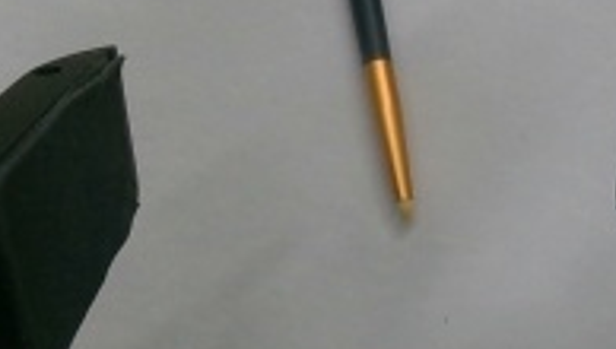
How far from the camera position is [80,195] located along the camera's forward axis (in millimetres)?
90

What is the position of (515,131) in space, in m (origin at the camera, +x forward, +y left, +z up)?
(0.168, -0.052, 0.011)

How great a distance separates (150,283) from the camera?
15.9 cm

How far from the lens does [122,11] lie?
0.177m

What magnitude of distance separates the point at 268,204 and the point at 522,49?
76 millimetres

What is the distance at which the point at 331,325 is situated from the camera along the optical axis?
0.156m

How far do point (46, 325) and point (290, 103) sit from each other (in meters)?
0.099

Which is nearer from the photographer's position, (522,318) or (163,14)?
(522,318)

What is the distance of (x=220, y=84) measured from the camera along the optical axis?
6.77 inches

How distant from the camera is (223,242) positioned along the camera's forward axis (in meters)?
0.161

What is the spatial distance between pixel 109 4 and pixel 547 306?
0.131 m

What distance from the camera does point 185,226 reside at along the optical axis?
16.2 centimetres

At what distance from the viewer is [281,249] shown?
16.1cm

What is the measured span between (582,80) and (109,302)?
0.417ft

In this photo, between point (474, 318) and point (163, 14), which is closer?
point (474, 318)

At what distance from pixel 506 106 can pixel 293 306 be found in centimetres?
7.2

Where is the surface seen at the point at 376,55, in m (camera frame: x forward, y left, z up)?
(0.171, -0.017, 0.030)

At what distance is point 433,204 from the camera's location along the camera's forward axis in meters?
0.164

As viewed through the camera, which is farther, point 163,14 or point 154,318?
point 163,14

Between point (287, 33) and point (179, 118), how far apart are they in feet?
0.115

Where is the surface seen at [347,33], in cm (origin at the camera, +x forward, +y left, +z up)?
(17.6, -1.0, 3.6)
